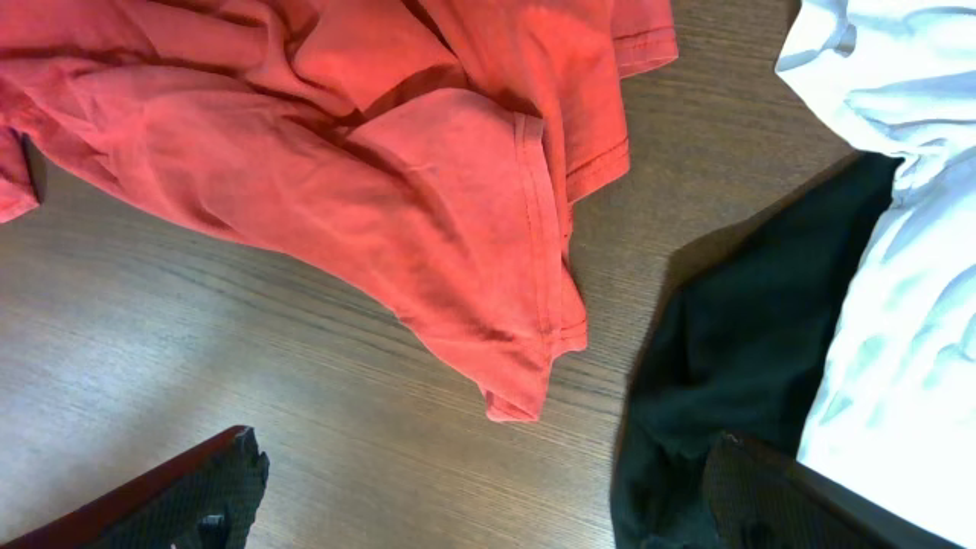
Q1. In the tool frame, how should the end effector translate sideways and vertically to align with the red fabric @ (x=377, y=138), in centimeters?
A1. 6.0cm left, then 2.6cm up

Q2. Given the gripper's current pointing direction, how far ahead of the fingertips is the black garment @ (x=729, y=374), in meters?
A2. 0.133m

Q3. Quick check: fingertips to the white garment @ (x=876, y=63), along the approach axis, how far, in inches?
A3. 6.6in

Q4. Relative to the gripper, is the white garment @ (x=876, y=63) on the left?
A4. No

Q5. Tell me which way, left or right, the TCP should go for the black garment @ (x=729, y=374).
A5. Right

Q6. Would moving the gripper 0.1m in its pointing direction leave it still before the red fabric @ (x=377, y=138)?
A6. Yes

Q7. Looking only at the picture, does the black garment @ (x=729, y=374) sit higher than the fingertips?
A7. Yes

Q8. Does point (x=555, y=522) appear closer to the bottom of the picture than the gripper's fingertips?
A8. Yes

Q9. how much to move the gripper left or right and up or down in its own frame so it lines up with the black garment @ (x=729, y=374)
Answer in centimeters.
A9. 12.3cm right, then 7.8cm down

